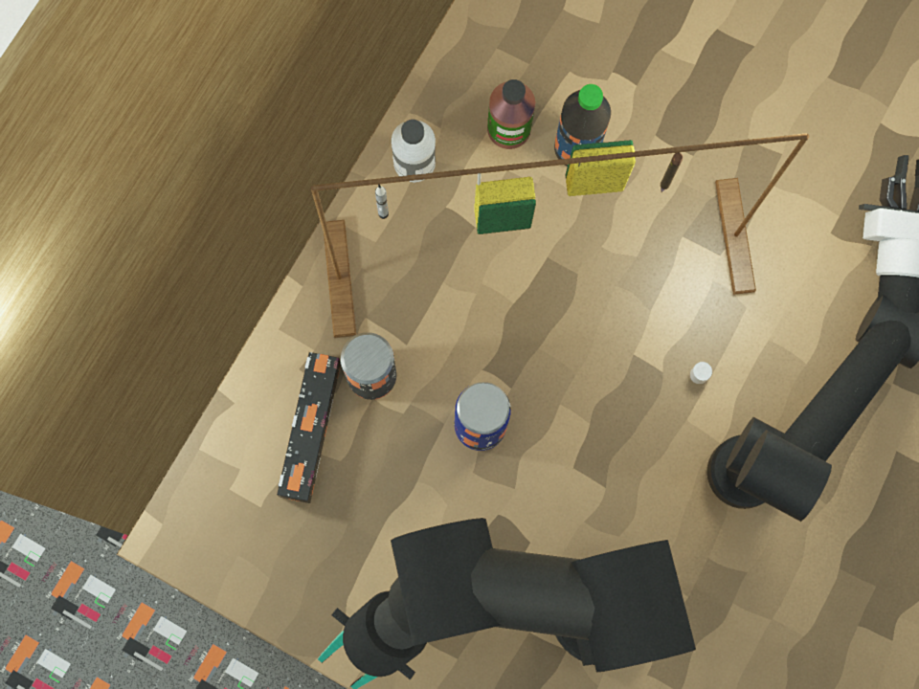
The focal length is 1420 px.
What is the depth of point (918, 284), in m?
1.824
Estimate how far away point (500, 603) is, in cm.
143.1
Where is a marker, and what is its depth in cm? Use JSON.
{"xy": [671, 171], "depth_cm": 158.1}
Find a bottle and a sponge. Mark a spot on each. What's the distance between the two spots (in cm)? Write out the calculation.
Bottle: pixel (414, 148), depth ≈ 183.7 cm
Sponge: pixel (504, 205), depth ≈ 156.9 cm
Gap in the image plane ≈ 14.8 cm
Depth gap = 183.7 - 156.9 = 26.8 cm
Straight-line distance = √(gap in the image plane² + depth gap²) = √(14.8² + 26.8²) = 30.6 cm
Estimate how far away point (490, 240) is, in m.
1.920
